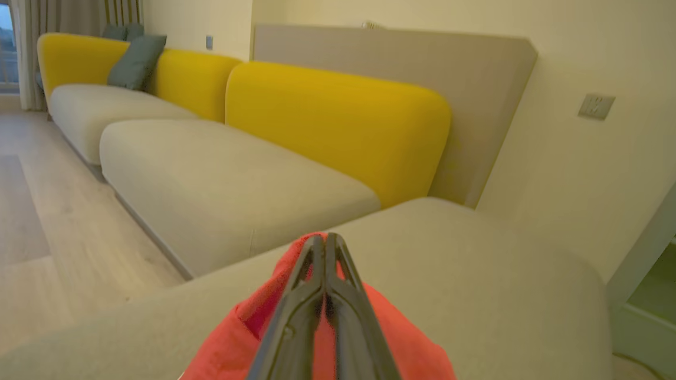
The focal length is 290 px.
nearer the camera, pixel column 65, row 227 or pixel column 591, row 301: Pixel column 591, row 301
nearer the camera, pixel column 402, row 126 or pixel column 113, row 173: Pixel column 402, row 126
nearer the camera, pixel column 479, row 26 or pixel column 31, row 225: Pixel column 31, row 225
spatial distance pixel column 554, row 7 to pixel column 113, row 173: 181 cm
depth to pixel column 554, row 7: 111 cm
straight-line distance pixel column 479, row 26 to pixel column 402, row 126: 69 cm
3D dist pixel column 591, row 301 to pixel column 31, row 225: 169 cm
